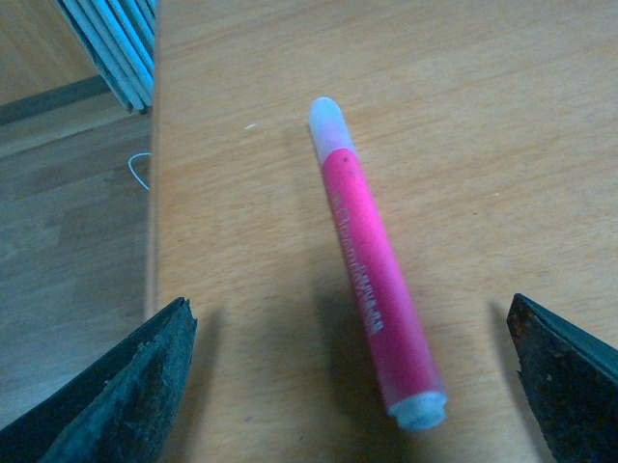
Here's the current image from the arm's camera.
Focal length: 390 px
pink marker visible? (yes/no)

Yes.

The surface at <553, 106> is how far from the camera? Tell me briefly.

Approximately 162 mm.

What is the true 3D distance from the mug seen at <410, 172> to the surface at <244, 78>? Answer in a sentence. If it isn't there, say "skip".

skip

